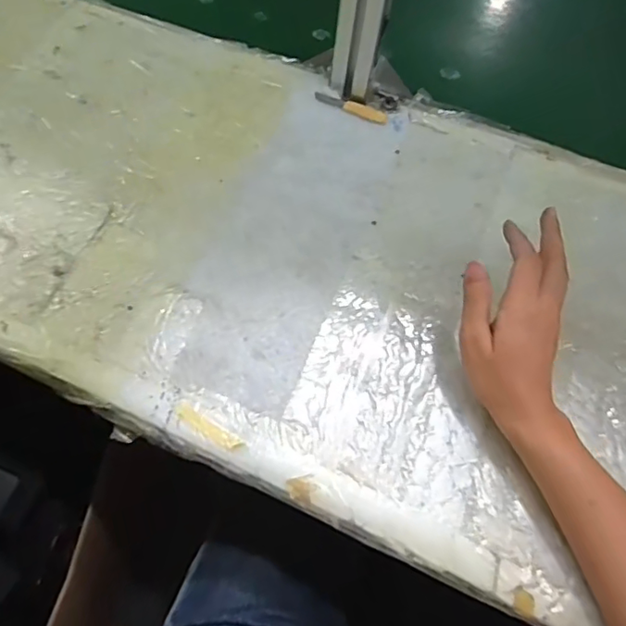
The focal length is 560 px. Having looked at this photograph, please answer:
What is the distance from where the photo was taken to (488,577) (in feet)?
1.411

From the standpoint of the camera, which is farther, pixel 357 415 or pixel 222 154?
pixel 222 154

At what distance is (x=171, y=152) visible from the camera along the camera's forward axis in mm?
552

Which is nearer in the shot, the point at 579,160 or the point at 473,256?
the point at 473,256

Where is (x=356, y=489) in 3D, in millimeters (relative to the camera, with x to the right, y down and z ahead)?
(30, 129, 443)

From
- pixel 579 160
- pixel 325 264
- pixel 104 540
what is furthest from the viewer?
pixel 104 540

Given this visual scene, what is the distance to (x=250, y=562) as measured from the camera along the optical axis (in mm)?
596

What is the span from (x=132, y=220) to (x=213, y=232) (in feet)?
0.259

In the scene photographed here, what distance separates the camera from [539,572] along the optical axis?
433 mm

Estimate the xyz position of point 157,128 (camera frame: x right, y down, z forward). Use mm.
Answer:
(-166, -198, 563)

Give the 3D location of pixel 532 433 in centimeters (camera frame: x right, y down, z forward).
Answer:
(15.3, 8.2, 42.1)

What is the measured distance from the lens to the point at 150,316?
48.0 cm

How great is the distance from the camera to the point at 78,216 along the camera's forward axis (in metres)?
0.517

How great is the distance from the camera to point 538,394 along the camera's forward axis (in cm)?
43.0

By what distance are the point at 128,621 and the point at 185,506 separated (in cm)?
21.2

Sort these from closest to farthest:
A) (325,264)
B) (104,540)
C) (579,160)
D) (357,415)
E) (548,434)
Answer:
(548,434)
(357,415)
(325,264)
(579,160)
(104,540)

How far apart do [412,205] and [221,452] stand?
0.289 metres

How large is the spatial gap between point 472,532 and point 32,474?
24.36 inches

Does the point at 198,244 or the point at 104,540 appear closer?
the point at 198,244

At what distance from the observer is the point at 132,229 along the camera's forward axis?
1.681 feet

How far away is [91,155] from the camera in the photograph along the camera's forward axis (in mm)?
543

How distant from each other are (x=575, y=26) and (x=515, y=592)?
3.246 ft

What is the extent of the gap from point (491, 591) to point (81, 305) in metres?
0.389
